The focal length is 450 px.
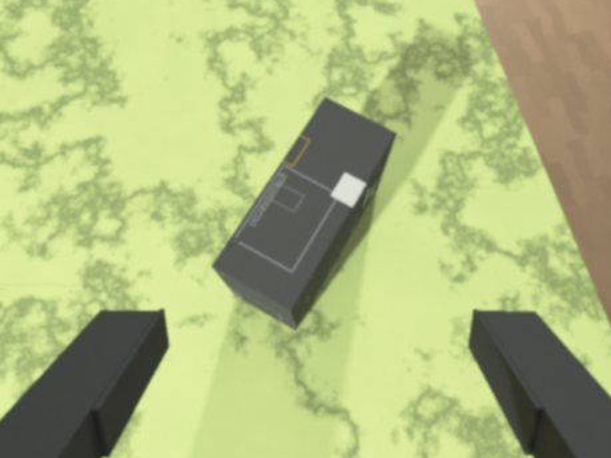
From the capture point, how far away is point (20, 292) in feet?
0.971

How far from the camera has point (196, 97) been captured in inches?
13.52

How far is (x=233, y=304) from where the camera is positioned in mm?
292

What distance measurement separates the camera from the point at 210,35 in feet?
1.188

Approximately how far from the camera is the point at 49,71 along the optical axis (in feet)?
1.153

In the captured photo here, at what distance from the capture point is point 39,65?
353 mm

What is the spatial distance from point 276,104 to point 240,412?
0.706ft

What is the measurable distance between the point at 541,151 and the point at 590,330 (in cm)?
84.5

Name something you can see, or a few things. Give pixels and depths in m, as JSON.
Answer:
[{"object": "box", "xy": [306, 213], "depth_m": 0.230}]

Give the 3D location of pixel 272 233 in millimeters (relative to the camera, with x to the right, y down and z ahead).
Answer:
(-16, 2, 226)

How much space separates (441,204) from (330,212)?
0.388ft

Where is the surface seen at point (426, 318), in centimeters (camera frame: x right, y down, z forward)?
(7.9, 5.8, 28.7)

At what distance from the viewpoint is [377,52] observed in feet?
1.170

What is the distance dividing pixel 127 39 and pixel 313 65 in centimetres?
14.4

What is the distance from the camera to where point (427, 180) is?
320mm
